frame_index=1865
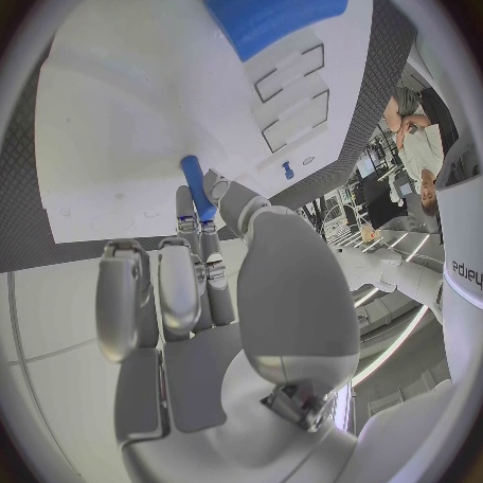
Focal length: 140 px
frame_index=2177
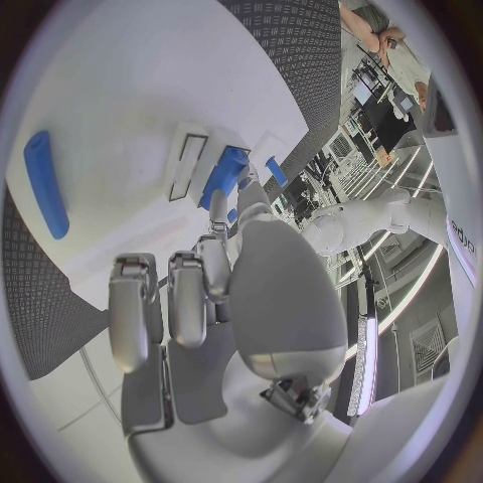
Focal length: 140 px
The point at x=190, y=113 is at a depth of 73 millimeters.
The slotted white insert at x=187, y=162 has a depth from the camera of 93 millimeters.
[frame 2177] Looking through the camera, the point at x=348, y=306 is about 2136 millimeters away.
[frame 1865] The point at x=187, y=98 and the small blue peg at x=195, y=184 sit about 59 millimeters from each other.
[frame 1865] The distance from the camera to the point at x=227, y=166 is 165 millimeters.
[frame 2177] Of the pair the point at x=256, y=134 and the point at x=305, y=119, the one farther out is the point at x=305, y=119.
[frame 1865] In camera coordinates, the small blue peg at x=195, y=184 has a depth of 118 millimeters.
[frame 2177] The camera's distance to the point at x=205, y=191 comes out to 128 millimeters.
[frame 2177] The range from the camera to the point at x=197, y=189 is 125 millimeters.
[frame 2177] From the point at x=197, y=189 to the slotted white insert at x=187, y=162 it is 33 millimeters.
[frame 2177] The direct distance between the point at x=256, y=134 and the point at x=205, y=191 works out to 82 millimeters.
